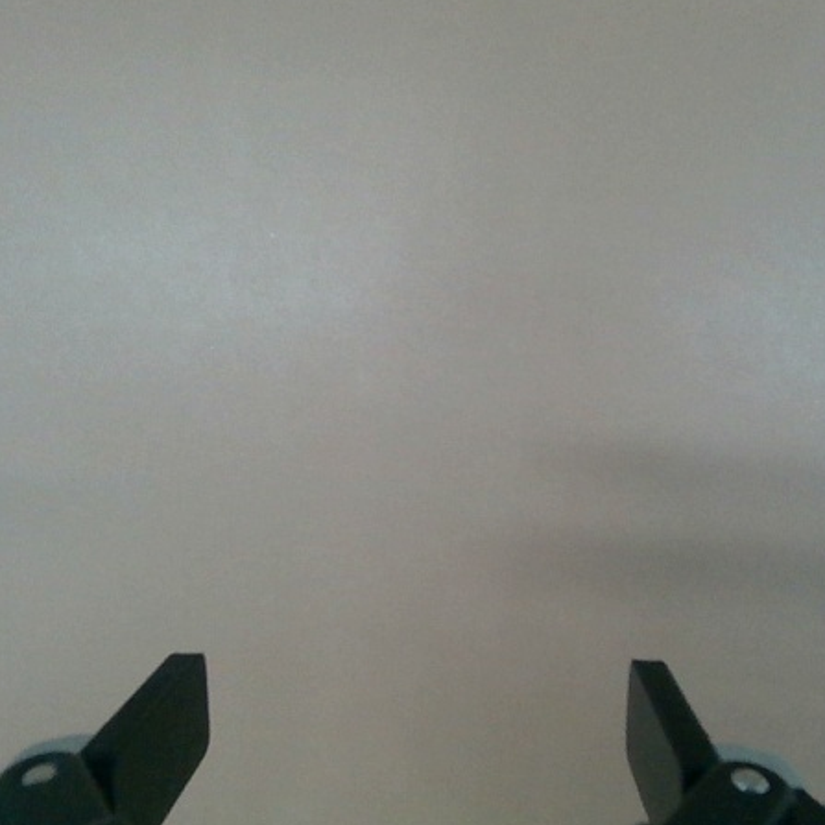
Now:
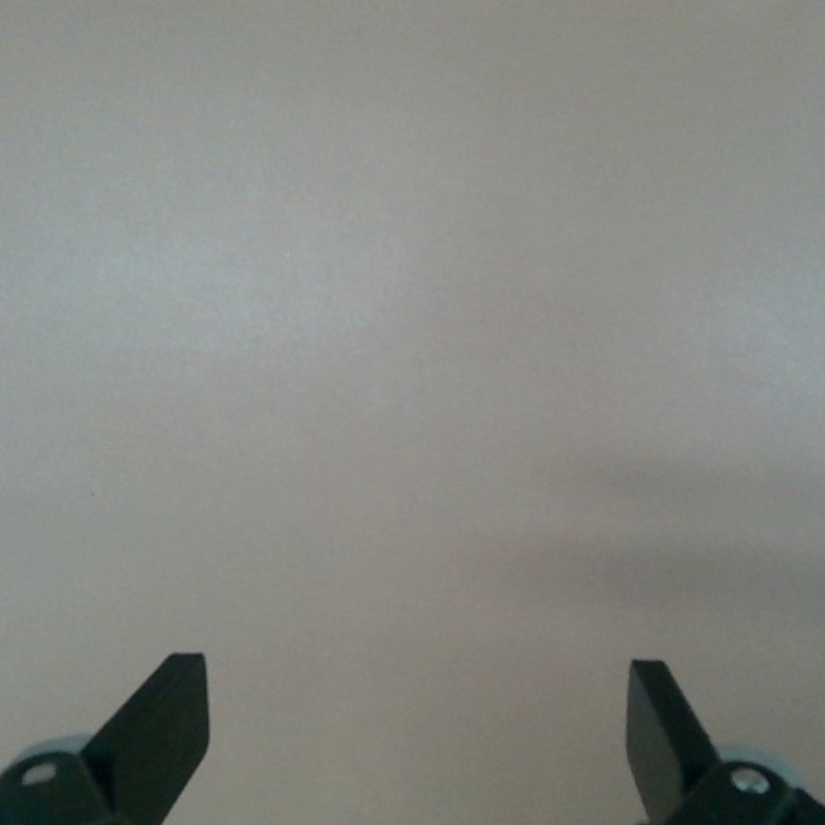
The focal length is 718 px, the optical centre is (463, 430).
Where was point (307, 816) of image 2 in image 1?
[291, 808]
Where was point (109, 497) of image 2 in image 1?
[90, 483]
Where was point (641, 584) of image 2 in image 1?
[632, 574]
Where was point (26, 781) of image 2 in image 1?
on the gripper
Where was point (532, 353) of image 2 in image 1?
[522, 338]
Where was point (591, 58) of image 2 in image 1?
[585, 33]
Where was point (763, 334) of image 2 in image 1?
[759, 320]
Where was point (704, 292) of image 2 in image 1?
[699, 276]
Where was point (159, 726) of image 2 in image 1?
on the gripper
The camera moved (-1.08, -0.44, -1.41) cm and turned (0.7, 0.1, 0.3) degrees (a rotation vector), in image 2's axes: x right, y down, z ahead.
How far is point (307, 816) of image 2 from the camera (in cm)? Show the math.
Same point in image 1: (291, 808)
Lens distortion: small
Without the rotation = (291, 808) rotated by (-0.7, -0.1, -0.3) degrees = (291, 820)
Parallax in x = 291 - 307 = -16 px
Pixels from centre = 291 - 463 = -172 px
Depth = (focal length * move right - pixels from centre * move ahead) / parallax = (718 * (-1.08) - (-172) * (-1.41)) / (-16) = (-775.44 - 242.52) / (-16) = -1017.96 / (-16) = 63.6 cm
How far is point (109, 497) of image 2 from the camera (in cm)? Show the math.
Same point in image 1: (90, 483)
Lens distortion: small
Without the rotation = (90, 483) rotated by (-0.7, -0.1, -0.3) degrees = (88, 494)
Parallax in x = 88 - 109 = -21 px
Pixels from centre = 88 - 463 = -375 px
Depth = (focal length * move right - pixels from centre * move ahead) / parallax = (718 * (-1.08) - (-375) * (-1.41)) / (-21) = (-775.44 - 528.75) / (-21) = -1304.19 / (-21) = 62.1 cm
